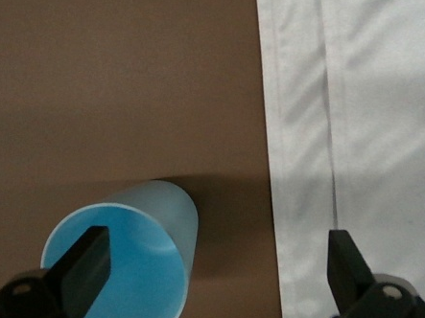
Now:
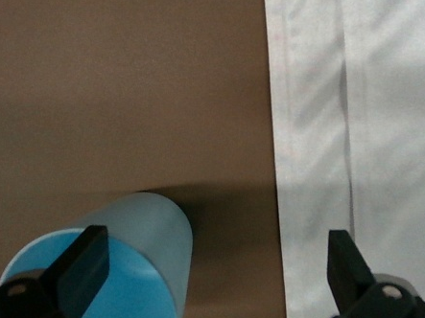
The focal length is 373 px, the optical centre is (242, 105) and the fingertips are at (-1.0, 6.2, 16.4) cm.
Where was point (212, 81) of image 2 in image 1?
[214, 85]
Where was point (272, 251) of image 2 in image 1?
[267, 230]
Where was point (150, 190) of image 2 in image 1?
[161, 178]
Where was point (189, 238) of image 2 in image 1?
[195, 219]
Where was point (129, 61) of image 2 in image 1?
[143, 68]
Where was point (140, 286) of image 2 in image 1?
[157, 263]
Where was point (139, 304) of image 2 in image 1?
[156, 279]
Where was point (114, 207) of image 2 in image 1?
[130, 193]
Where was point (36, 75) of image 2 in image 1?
[64, 80]
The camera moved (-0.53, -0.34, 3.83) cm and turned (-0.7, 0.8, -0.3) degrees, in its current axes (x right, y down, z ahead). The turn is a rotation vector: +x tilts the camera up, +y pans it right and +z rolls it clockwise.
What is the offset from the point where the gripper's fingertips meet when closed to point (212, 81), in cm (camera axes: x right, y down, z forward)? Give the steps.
Match in image 1: (214, 85)
Lens distortion: small
Without the rotation = (214, 85) rotated by (0.7, -0.8, 0.3) degrees = (209, 80)
Shift in x = 209 - 212 = -3 px, too small to triangulate
Depth ≈ 21.9 cm
Right of the camera = (x - centre x) * depth / focal length = (212 - 242) * 21.9 / 373 = -1.8 cm
Down from the camera = (y - centre y) * depth / focal length = (81 - 105) * 21.9 / 373 = -1.4 cm
Offset = (right, down, depth) - fingertips = (-1.8, -1.4, 21.9) - (-1.0, 6.2, 16.4) = (-0.8, -7.6, 5.5) cm
Would the fingertips close on that exact spot? no
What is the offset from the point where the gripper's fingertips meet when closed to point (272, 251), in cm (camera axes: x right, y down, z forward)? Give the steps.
Match in image 1: (267, 230)
Lens distortion: small
Without the rotation = (267, 230) rotated by (0.7, -0.8, 0.3) degrees = (261, 225)
Shift in y = 225 - 251 = -26 px
Pixels from centre = 225 - 105 = 120 px
Depth = (focal length * move down - pixels from centre * move ahead) / shift = (373 * (-0.34) - 120 * 3.83) / (-26) = (-126.82 - 459.6) / (-26) = -586.42 / (-26) = 22.6 cm
Right of the camera = (x - centre x) * depth / focal length = (272 - 242) * 22.6 / 373 = 1.8 cm
Down from the camera = (y - centre y) * depth / focal length = (251 - 105) * 22.6 / 373 = 8.8 cm
Offset = (right, down, depth) - fingertips = (1.8, 8.8, 22.6) - (-1.0, 6.2, 16.4) = (2.8, 2.6, 6.2) cm
Would the fingertips close on that exact spot? no
